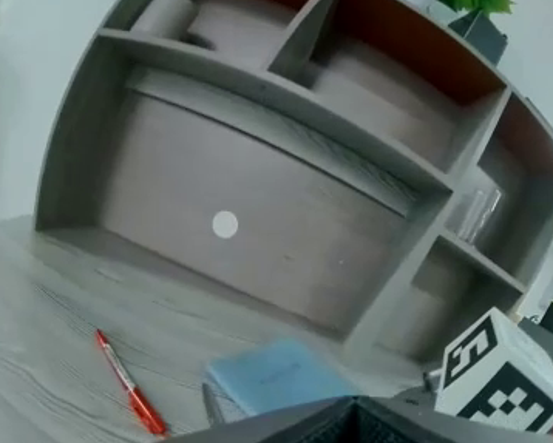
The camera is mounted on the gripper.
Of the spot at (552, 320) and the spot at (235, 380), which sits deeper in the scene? spot at (552, 320)
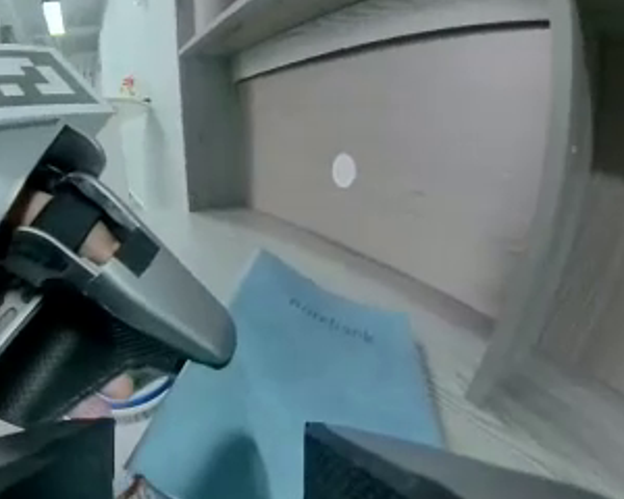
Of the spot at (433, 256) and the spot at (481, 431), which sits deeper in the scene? spot at (433, 256)
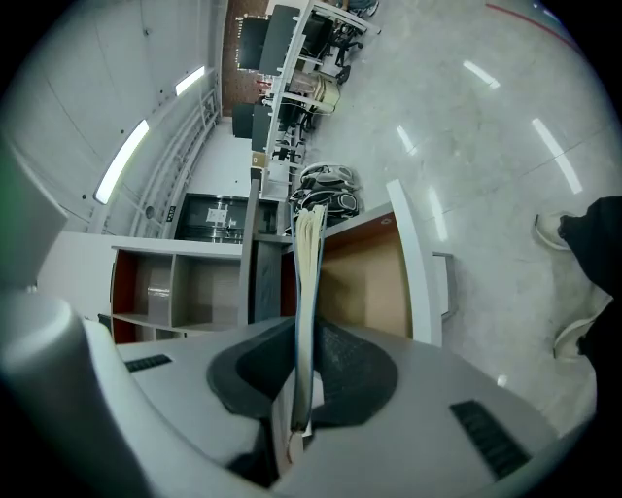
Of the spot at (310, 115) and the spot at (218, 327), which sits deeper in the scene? spot at (310, 115)
